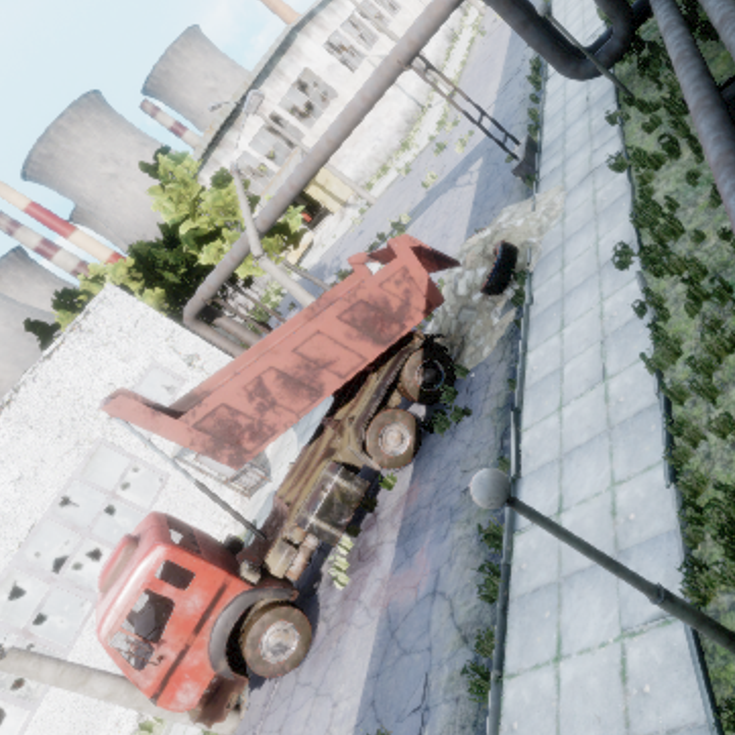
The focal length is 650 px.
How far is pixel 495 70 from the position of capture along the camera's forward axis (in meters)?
32.0

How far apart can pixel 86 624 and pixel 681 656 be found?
17.2 metres

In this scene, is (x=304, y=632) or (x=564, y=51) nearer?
(x=304, y=632)

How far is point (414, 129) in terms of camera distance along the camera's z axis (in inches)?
1622

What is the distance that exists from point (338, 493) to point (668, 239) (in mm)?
8144

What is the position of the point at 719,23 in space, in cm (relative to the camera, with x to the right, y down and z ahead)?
(663, -649, 1063)

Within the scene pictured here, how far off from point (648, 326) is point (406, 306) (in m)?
6.02

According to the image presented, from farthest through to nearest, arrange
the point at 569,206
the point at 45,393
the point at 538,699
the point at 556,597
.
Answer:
1. the point at 45,393
2. the point at 569,206
3. the point at 556,597
4. the point at 538,699

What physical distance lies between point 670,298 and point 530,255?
5.61 metres

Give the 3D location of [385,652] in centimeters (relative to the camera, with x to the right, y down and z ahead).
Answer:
(43, 460, 1174)

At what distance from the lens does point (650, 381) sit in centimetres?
930

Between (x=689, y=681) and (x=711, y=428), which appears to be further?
(x=711, y=428)

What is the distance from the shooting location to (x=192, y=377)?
989 inches

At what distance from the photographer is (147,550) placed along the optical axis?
13140 mm

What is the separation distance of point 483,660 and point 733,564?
13.3ft

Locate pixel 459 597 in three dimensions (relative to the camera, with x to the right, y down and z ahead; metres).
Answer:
(1.52, 3.49, 10.74)

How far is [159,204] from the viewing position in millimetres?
28929

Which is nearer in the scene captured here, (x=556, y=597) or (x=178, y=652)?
(x=556, y=597)

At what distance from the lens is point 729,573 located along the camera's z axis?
6464mm

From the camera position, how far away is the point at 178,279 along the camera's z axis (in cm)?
3430

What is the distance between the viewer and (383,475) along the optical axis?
15523 mm

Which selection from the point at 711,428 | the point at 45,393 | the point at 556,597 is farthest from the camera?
the point at 45,393

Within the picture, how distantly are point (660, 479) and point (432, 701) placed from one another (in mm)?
4607
